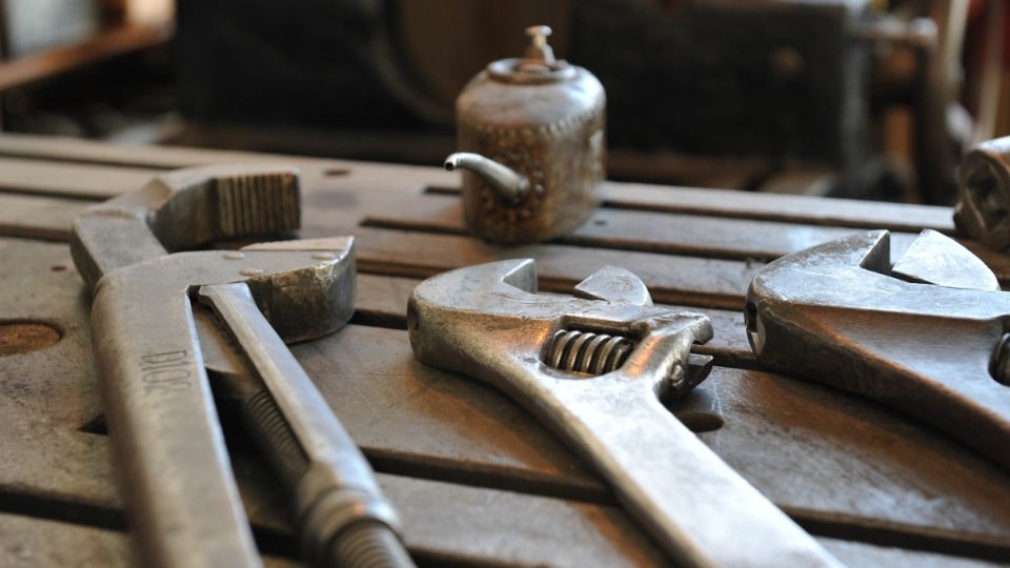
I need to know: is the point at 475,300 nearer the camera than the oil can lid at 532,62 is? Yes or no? yes
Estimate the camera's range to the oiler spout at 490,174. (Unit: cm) The depth is 59.8 cm.
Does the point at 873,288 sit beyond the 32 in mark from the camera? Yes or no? no
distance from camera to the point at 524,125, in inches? I'd estimate 24.2 in.
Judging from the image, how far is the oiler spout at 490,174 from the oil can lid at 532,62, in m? Approximately 0.066 m.
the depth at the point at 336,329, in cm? Approximately 54.7 cm.
